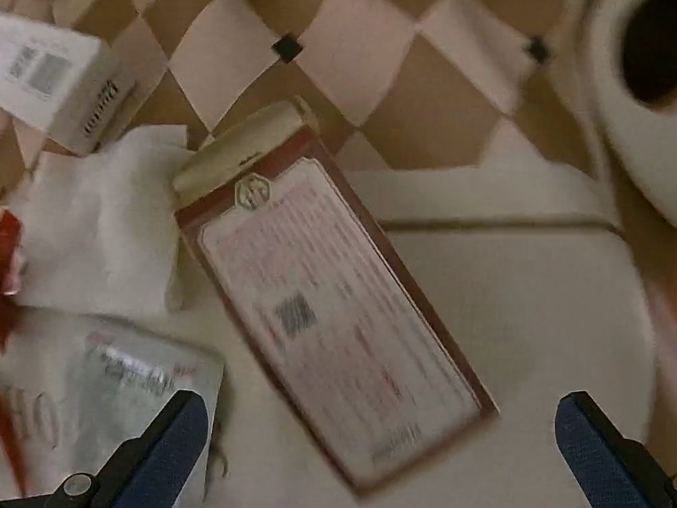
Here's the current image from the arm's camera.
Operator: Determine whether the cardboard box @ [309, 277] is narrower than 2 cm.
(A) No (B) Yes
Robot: (A) No
